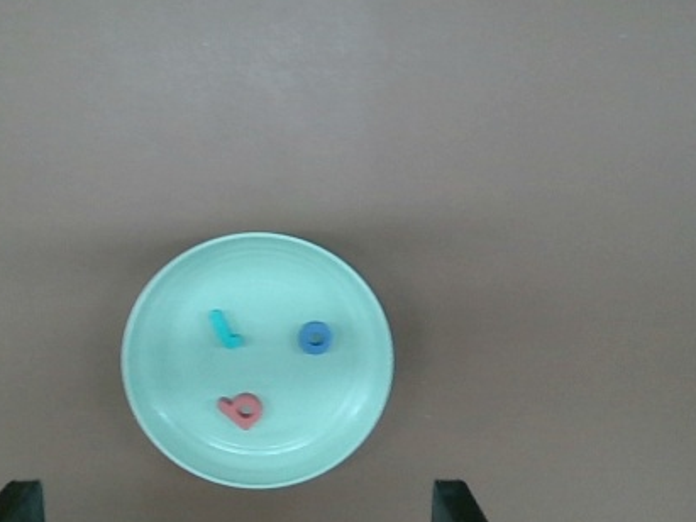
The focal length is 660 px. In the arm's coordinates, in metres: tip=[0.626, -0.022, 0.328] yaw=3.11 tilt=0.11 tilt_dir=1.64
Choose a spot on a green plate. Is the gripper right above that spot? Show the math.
Green plate: pixel (176, 392)
Where the gripper would land: (262, 247)
Error right in the picture ≈ -0.067 m
Error up in the picture ≈ -0.113 m
Picture right, in the arm's axes = (cos(yaw), sin(yaw)) = (cos(3.11), sin(3.11)) = (-1.000, 0.032)
Picture up, in the arm's axes = (-sin(yaw), cos(yaw)) = (-0.032, -1.000)
Move = error right × picture right + error up × picture up = -0.067 × (-1.000, 0.032) + (-0.113) × (-0.032, -1.000) = (0.071, 0.111) m
Target = tip + move = (0.626, -0.022) + (0.071, 0.111) = (0.697, 0.089) m
Length of the move = √(0.071² + 0.111²) = 0.132 m
Lined up (within 0.02 m)? 0.132 ≥ 0.02, so no
